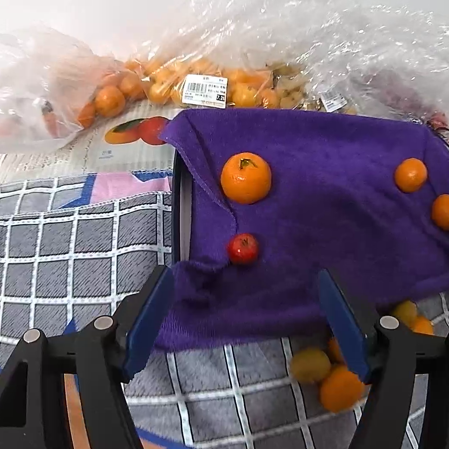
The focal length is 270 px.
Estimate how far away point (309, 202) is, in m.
0.240
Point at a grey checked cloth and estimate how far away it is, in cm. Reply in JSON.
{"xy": [26, 265], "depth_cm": 17.5}
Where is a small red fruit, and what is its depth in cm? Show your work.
Location: (242, 249)
Endpoints: (227, 248), (258, 248)
Size in pixels = 258 - 227 = 31 px
True size ≈ 2.3 cm
Depth = focal length × true size / size in pixels = 270 × 2.3 / 31 = 20.0 cm
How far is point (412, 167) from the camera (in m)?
0.243
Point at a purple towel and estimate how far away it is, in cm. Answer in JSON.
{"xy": [335, 210], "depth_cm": 23.6}
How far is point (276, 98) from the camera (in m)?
0.306
